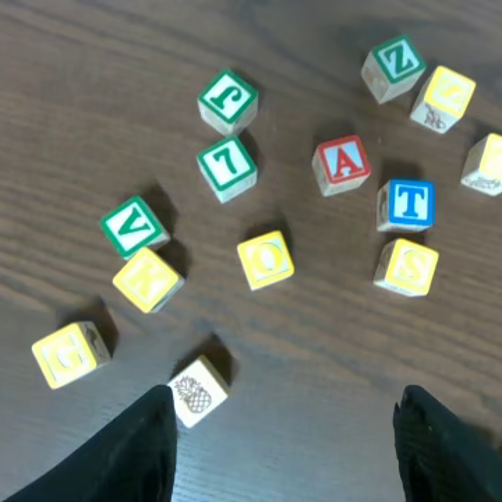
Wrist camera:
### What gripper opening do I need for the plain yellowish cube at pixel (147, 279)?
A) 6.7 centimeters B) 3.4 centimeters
B

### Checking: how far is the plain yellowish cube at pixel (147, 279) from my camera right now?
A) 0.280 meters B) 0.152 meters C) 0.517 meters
A

